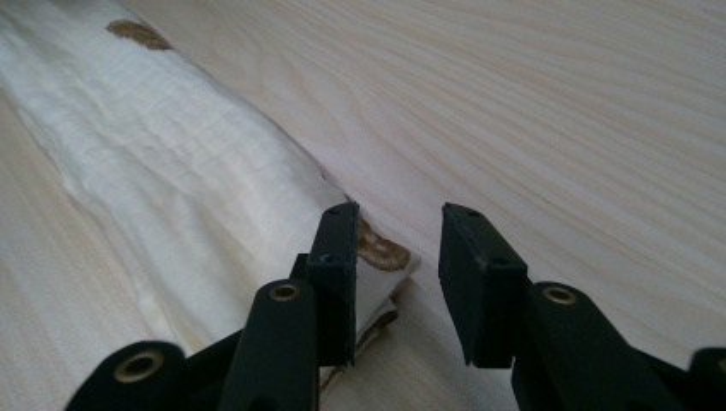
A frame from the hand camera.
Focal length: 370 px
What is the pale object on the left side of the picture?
A folded white cloth

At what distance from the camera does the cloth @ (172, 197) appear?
0.131m.

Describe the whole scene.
A folded white cloth with brown patches lies on a pale wood-grain surface. The two black jaws of a gripper reach in from the bottom, with one of them in front of the near end of the cloth.

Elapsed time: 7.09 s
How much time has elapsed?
The elapsed time is 7.09 s.

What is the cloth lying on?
A light wood-grain surface

